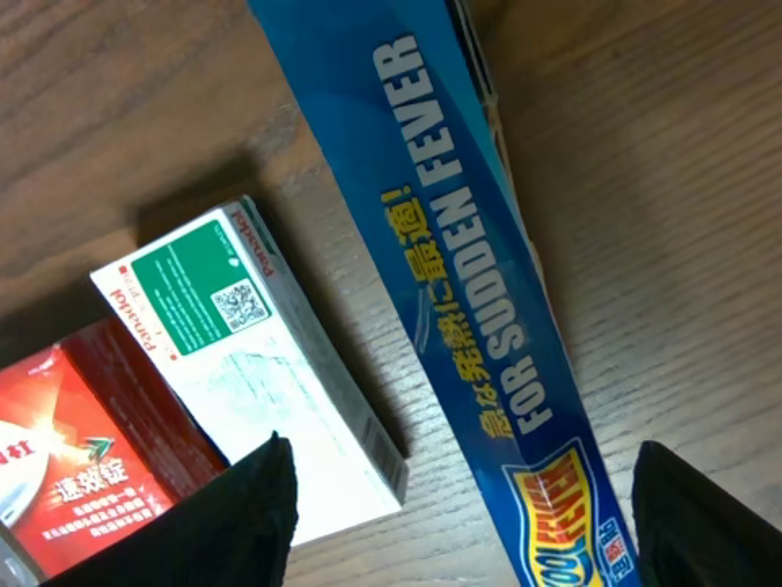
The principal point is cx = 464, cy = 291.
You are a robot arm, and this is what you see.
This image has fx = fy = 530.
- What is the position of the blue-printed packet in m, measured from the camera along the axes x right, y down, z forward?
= (-0.010, -0.029, 0.065)
